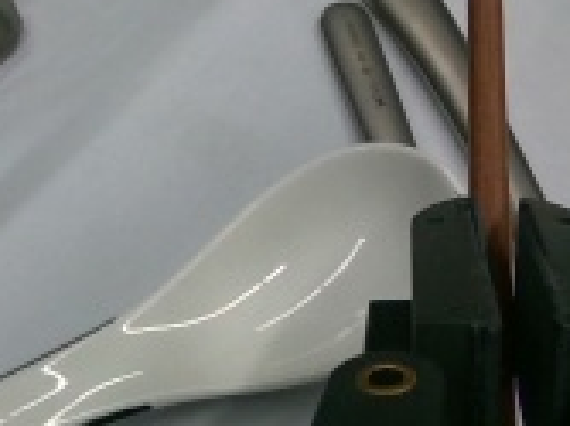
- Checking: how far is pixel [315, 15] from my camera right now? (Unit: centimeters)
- 19.8 cm
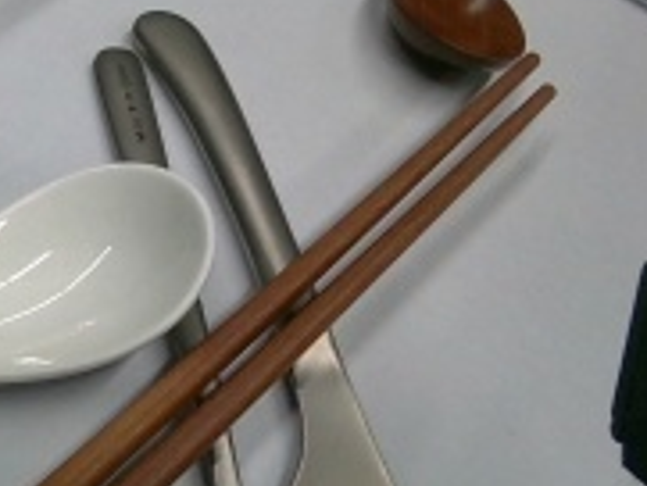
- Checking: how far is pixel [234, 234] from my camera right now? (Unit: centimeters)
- 17.8 cm
